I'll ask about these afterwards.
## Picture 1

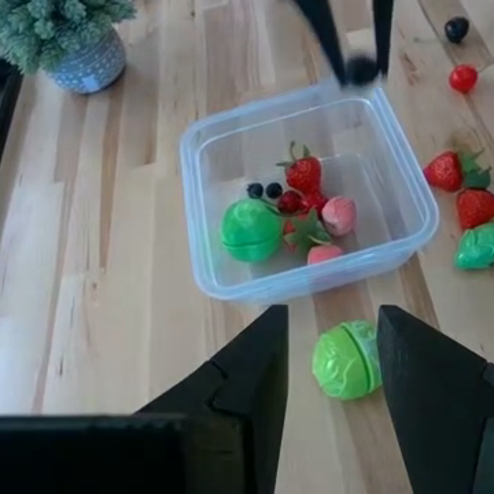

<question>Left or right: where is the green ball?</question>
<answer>right</answer>
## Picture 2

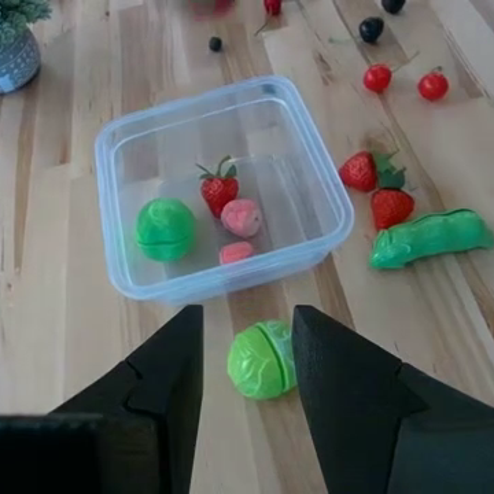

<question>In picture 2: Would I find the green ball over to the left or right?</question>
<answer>left</answer>
